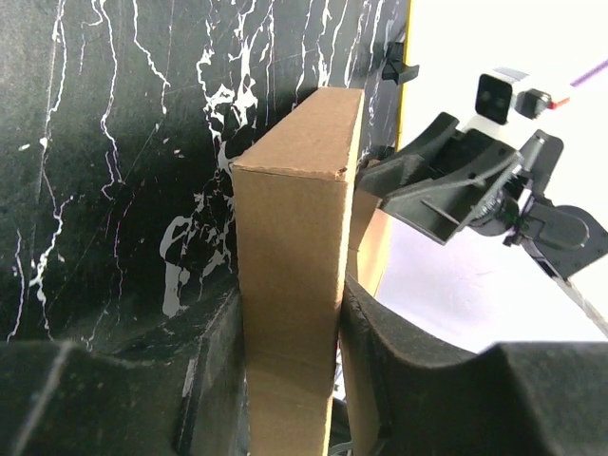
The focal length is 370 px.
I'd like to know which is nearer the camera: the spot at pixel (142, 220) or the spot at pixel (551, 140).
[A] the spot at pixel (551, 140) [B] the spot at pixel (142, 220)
B

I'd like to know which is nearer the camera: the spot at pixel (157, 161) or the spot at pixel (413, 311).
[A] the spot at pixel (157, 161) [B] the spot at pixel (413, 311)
A

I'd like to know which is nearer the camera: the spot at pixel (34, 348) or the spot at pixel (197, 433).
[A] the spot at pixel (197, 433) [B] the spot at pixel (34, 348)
B

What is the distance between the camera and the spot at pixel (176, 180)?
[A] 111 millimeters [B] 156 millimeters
B

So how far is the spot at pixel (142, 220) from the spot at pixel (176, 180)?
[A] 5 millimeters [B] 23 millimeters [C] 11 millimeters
B

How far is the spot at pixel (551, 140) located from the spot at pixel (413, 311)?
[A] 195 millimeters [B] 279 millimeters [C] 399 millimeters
C

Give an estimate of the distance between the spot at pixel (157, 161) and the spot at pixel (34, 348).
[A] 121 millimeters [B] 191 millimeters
A

